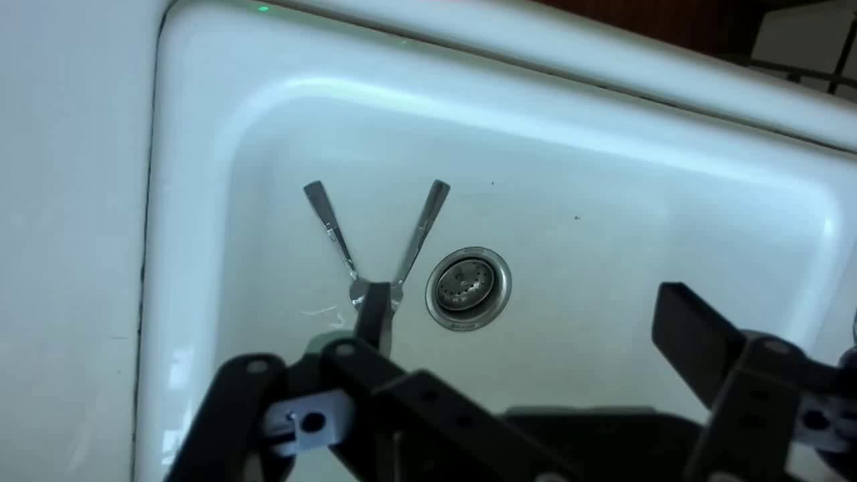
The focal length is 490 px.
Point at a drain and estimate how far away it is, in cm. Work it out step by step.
Position in the image: (468, 288)
Edge pixels: (436, 321), (500, 257)
Size in pixels = sqrt((500 - 436)^2 + (321 - 257)^2) = 91 px
Real size: about 11.4 cm
Distance = focal length * real size / size in pixels = 490 * 11.4 / 91 = 61.4 cm
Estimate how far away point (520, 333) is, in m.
0.647
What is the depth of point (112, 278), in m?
0.329
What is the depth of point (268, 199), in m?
0.503
